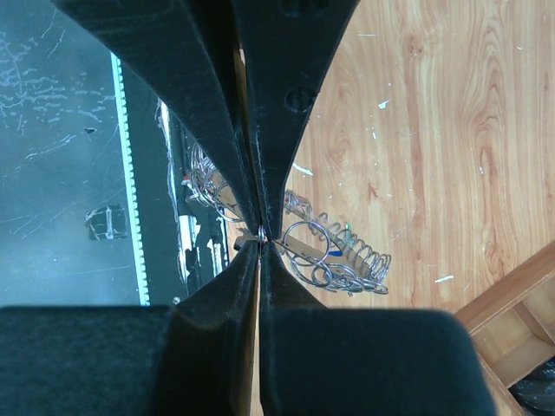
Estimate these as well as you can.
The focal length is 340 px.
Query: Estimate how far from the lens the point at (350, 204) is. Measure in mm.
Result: About 460 millimetres
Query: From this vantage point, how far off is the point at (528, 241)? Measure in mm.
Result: About 459 millimetres
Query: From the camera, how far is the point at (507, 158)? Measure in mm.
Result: About 452 millimetres
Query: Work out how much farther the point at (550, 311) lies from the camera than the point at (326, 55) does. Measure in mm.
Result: About 392 millimetres
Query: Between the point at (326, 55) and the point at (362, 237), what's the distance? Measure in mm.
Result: About 417 millimetres
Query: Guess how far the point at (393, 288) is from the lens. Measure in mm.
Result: About 468 millimetres
